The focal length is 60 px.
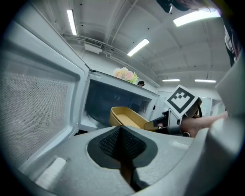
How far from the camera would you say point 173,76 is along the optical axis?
3.46 metres

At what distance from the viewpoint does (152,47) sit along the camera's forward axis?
2181mm

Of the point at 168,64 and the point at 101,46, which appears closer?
the point at 101,46

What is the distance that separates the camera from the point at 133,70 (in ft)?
12.31

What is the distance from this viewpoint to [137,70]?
11.739ft

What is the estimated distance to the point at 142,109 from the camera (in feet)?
1.02

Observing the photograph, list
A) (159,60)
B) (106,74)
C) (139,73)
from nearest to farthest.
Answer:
(106,74) → (159,60) → (139,73)

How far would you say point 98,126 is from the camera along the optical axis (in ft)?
0.71

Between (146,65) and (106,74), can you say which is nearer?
(106,74)

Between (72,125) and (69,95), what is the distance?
97 mm

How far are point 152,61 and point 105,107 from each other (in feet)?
14.01

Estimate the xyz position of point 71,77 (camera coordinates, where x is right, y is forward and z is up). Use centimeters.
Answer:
(-11.8, 10.4, 4.6)

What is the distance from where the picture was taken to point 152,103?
0.877 feet

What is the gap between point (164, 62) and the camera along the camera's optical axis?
2811 mm

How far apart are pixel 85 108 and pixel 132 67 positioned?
377.9 centimetres

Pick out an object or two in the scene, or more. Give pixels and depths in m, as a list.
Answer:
- container (128, 116): 0.263 m

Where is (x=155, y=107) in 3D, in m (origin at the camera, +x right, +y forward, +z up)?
(0.173, 0.276, -0.052)

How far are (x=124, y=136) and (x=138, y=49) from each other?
2.73 m
